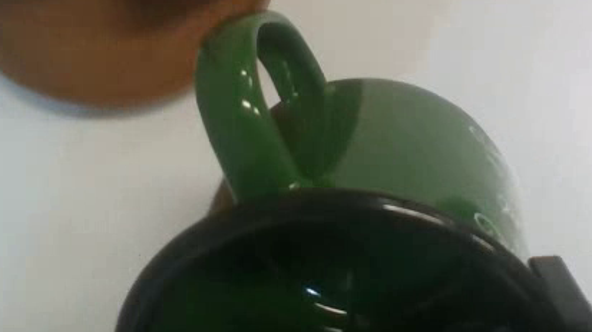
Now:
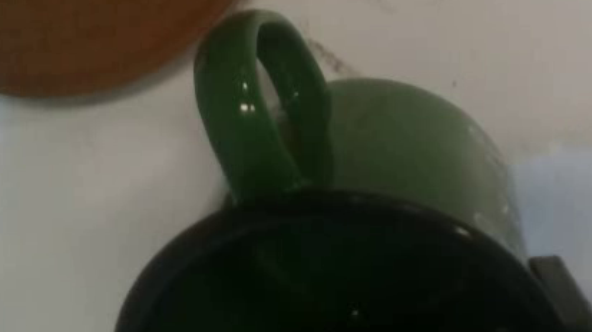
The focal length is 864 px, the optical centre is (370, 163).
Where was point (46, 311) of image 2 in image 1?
[26, 241]
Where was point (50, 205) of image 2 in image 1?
[53, 169]
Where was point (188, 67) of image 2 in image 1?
[174, 101]
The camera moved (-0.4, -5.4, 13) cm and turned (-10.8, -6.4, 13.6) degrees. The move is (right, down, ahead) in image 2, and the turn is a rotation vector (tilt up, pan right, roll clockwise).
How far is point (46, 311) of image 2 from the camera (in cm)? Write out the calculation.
Same point in image 1: (26, 241)
Lens distortion: small
Corrected for the turn = (26, 241) rotated by (10.8, 6.4, -13.6) degrees = (142, 144)
Shift in y = 144 - 311 = -167 px
Pixels from centre = 144 - 163 = -19 px
Depth = (focal length * move down - pixels from centre * move ahead) / shift = (864 * (-5.4) - (-19) * 13) / (-167) = (-4665.6 - (-247)) / (-167) = -4418.6 / (-167) = 26.5 cm
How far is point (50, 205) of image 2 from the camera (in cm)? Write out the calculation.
Same point in image 1: (53, 169)
Lens distortion: small
Corrected for the turn = (53, 169) rotated by (10.8, 6.4, -13.6) degrees = (147, 70)
Shift in y = 70 - 205 = -135 px
Pixels from centre = 70 - 163 = -93 px
Depth = (focal length * move down - pixels from centre * move ahead) / shift = (864 * (-5.4) - (-93) * 13) / (-135) = (-4665.6 - (-1209)) / (-135) = -3456.6 / (-135) = 25.6 cm
